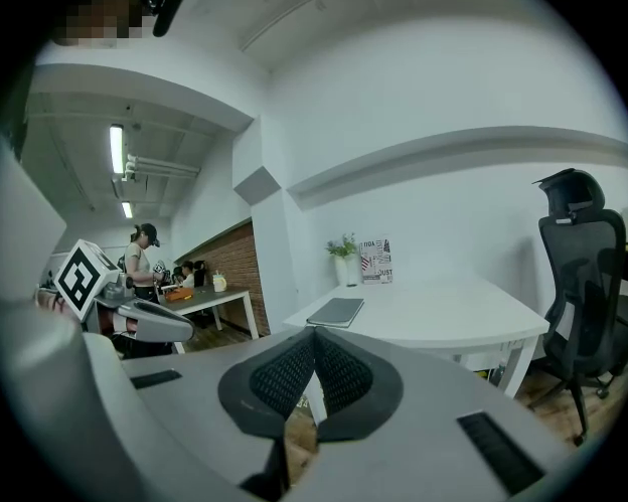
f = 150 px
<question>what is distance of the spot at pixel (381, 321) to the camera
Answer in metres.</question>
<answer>0.426</answer>
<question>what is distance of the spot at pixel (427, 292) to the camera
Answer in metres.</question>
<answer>0.558</answer>
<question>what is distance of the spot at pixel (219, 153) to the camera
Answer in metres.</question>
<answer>1.792</answer>
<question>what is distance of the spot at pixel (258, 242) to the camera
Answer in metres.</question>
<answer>1.234</answer>
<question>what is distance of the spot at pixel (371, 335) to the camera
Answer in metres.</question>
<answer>0.365</answer>
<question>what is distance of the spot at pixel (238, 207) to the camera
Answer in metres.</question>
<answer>1.510</answer>
